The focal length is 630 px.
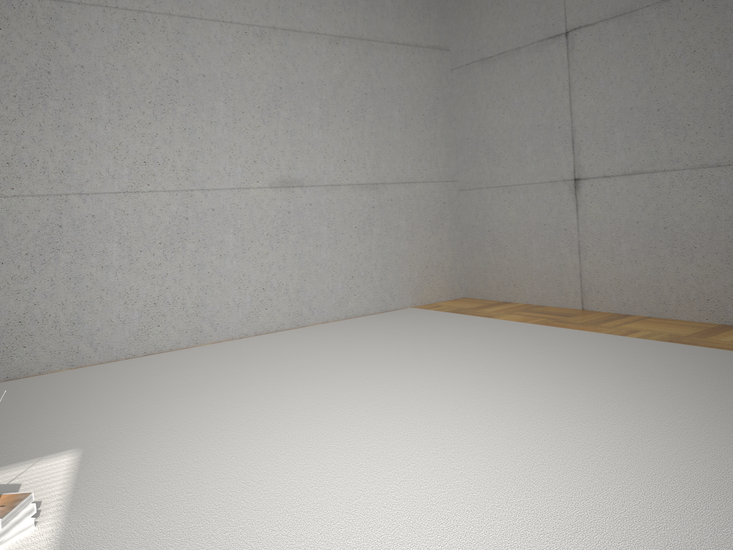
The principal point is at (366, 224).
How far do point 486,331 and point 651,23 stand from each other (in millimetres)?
2562

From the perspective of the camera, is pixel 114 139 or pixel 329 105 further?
pixel 329 105

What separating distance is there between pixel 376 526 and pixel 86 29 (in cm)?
392

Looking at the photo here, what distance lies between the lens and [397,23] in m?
6.01

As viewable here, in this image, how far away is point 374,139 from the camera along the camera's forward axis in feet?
19.1

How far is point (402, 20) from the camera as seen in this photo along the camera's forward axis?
6.04 metres

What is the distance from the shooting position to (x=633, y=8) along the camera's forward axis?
4.75 meters

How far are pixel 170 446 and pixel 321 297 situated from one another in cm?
283

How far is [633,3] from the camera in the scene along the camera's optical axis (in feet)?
15.6

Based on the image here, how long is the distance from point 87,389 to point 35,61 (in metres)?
2.20

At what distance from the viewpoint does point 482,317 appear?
5.23 metres

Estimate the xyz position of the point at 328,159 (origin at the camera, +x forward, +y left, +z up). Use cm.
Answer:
(553, 33, 57)

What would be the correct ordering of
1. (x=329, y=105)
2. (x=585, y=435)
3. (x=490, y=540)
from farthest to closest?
(x=329, y=105) > (x=585, y=435) > (x=490, y=540)

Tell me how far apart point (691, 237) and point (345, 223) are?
274cm

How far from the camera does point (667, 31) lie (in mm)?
4553

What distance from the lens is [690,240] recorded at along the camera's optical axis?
178 inches

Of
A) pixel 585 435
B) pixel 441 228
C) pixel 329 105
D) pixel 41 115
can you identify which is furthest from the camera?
pixel 441 228

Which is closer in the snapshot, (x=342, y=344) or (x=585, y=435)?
(x=585, y=435)

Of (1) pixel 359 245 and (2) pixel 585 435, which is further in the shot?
(1) pixel 359 245

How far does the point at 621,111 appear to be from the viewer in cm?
489

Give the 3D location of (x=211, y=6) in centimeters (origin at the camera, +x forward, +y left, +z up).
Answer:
(494, 121, 170)

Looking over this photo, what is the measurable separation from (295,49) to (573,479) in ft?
13.8

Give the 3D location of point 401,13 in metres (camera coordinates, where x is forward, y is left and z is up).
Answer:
(6.04, -0.33, 2.01)
